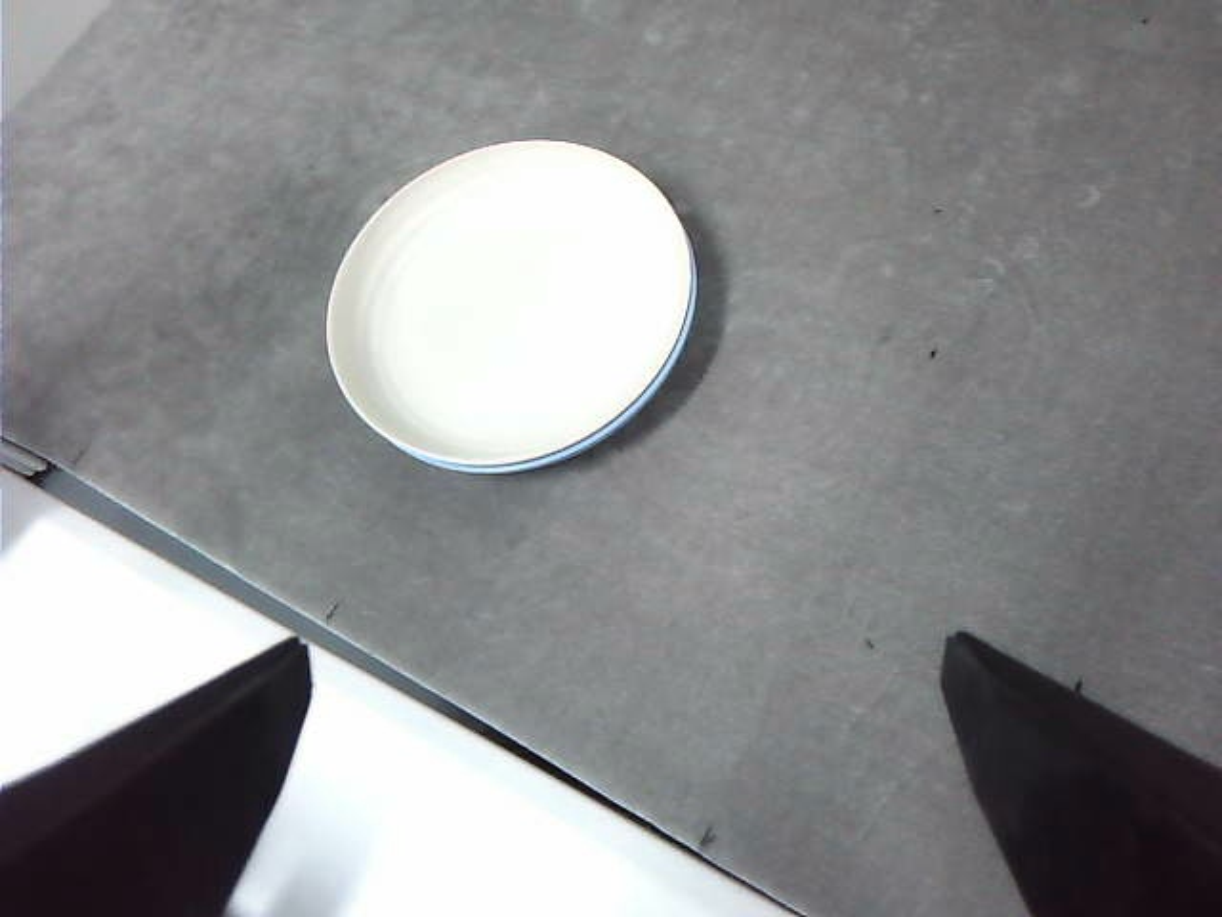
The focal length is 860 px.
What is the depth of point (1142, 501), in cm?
37.4
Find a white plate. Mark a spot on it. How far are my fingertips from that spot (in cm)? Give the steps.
Where the fingertips would meet: pixel (633, 662), depth ~ 12.3 cm
White plate: pixel (510, 310), depth ~ 49.1 cm
Ahead = object depth - fingertip depth = 49.1 - 12.3 = 36.8 cm
Right of the fingertips ~ -6.7 cm
Down from the fingertips ~ -11.3 cm
Straight-line distance = sqrt(ahead**2 + right**2 + down**2) = sqrt(36.8**2 + (-6.7)**2 + (-11.3)**2) = 39.1 cm
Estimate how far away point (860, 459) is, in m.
0.413
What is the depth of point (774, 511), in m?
0.412
